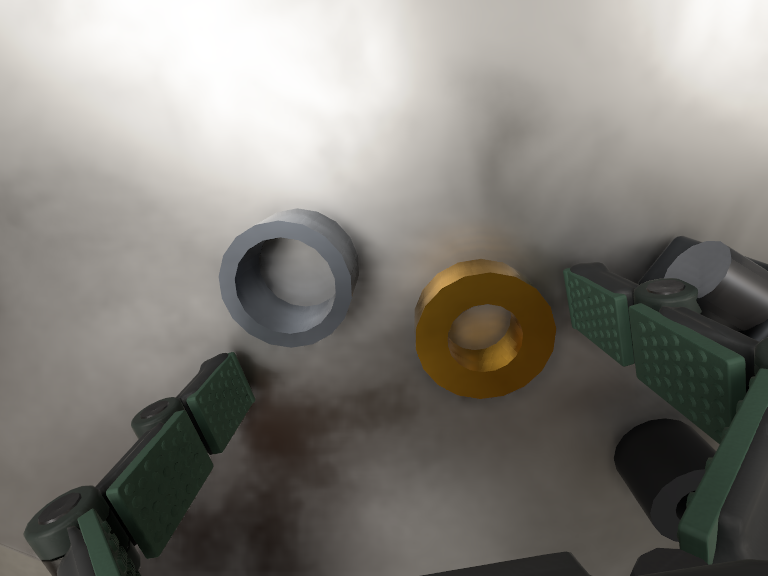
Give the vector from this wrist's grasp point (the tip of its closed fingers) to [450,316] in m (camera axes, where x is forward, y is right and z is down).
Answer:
(-0.015, 0.017, -0.009)

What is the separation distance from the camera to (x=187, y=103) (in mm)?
150

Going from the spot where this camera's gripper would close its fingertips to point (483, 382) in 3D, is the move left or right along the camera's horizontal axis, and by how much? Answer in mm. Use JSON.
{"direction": "right", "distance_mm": 31}

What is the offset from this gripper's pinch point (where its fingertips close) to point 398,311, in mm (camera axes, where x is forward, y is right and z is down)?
(4, -2, -10)

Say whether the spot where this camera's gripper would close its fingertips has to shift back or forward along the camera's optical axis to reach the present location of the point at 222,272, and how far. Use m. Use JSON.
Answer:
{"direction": "back", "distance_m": 0.026}

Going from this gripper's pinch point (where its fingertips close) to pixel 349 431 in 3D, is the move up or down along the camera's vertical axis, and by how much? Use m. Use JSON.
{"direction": "down", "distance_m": 0.047}

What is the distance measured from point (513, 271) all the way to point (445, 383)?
50 mm

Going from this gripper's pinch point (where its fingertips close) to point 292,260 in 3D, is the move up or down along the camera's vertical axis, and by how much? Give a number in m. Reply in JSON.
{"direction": "up", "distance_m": 0.031}

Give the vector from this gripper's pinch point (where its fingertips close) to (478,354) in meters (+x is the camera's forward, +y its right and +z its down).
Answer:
(0.005, 0.031, 0.008)

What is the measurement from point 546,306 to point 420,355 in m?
0.049

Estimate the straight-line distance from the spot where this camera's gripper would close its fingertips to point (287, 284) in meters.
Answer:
0.052

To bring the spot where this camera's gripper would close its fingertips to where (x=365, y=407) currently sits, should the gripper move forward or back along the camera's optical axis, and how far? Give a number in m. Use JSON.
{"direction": "forward", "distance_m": 0.020}

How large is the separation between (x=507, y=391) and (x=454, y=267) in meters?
0.052

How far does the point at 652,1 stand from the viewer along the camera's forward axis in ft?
0.441

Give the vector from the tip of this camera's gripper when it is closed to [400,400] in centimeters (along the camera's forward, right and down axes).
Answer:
(1.8, 0.0, 3.1)

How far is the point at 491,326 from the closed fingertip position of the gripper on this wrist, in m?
0.037

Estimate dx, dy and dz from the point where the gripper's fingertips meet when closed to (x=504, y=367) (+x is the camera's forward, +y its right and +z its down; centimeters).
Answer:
(-0.9, 3.8, 1.1)

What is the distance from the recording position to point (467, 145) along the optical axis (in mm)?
151

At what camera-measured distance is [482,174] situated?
15.4cm

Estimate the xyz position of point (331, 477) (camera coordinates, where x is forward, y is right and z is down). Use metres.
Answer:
(0.203, -0.025, 0.092)
